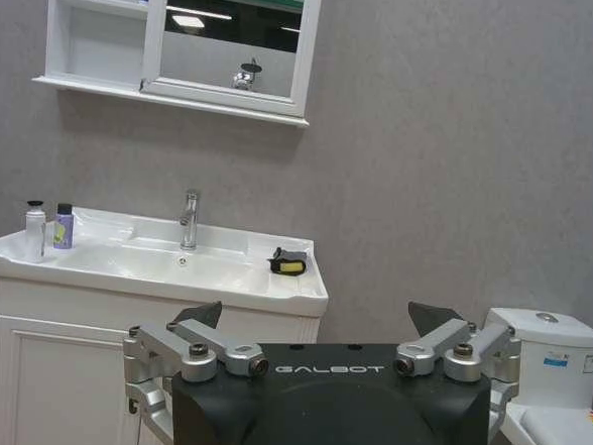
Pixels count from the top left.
Input: How far away does the point at (x=503, y=143) sit from the point where this was shot?
(A) 7.3 ft
(B) 4.4 ft
(C) 12.2 ft
Output: (B)
Input: How far away does the facial cleanser at pixel (x=35, y=229) sit from the point where this was shot?
(A) 1.5 ft
(B) 3.0 ft
Output: (B)
Input: How far away does the shampoo at pixel (x=65, y=227) sit from the point where this was shot?
(A) 3.5 ft
(B) 1.8 ft
Output: (A)
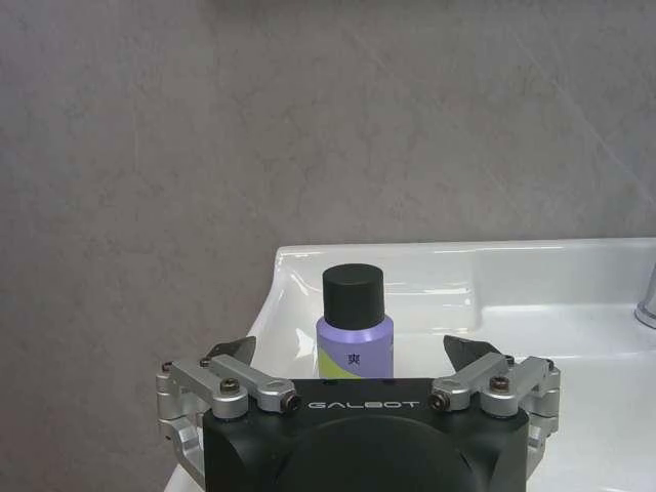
Input: How far away does the point at (x=356, y=291) sit from the point where this was shot?
(A) 0.7 ft
(B) 1.2 ft
Output: (A)
Input: How far away does the shampoo at pixel (x=354, y=330) sit from the point where this was shot?
(A) 0.7 ft
(B) 1.1 ft
(C) 1.6 ft
Output: (A)
Input: How far away does the point at (x=551, y=89) sit from the point where this was shot?
(A) 0.7 ft
(B) 1.3 ft
Output: (B)
